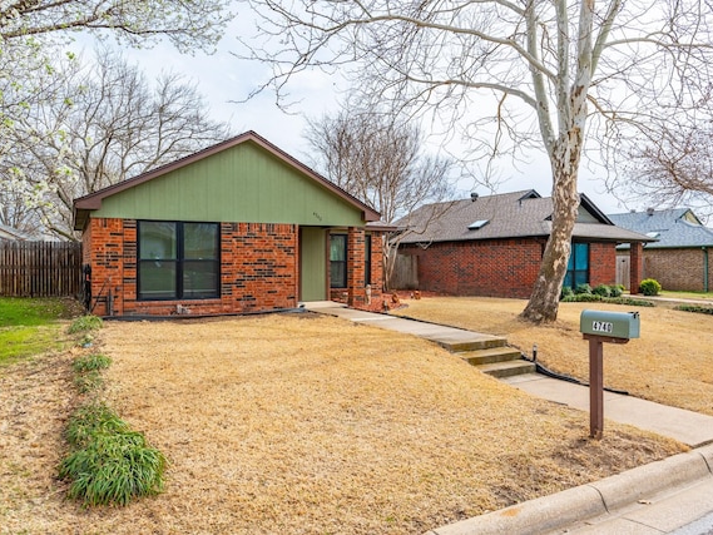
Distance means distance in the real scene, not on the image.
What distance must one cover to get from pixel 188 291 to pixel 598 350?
9.11 meters

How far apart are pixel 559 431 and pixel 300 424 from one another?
238 cm

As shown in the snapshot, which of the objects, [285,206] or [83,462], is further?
[285,206]

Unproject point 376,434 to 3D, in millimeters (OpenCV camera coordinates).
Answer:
(175, 1455, 4464)

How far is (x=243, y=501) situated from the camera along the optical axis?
3.23 m

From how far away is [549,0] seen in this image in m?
9.29

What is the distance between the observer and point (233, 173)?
1178 centimetres

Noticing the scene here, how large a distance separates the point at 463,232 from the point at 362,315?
1089 centimetres

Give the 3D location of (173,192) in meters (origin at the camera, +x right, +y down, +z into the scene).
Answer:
(-4.00, -1.64, 11.19)

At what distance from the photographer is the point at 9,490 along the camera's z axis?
3301 millimetres

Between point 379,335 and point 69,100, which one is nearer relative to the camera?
point 69,100

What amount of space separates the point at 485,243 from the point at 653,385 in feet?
44.4

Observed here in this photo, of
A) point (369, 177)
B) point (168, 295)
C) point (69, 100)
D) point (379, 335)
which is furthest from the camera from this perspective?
point (369, 177)

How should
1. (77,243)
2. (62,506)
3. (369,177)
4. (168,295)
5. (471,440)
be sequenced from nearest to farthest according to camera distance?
(62,506)
(471,440)
(168,295)
(77,243)
(369,177)

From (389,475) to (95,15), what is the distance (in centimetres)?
935

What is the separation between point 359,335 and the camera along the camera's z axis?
348 inches

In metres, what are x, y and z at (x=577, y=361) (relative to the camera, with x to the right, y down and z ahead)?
(3.50, 1.49, 8.09)

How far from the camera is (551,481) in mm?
3697

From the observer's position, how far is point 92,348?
7.21 meters

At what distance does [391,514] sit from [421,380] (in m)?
3.01

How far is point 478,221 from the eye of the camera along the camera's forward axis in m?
21.9

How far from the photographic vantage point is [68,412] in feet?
15.3

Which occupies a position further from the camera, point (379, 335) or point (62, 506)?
point (379, 335)
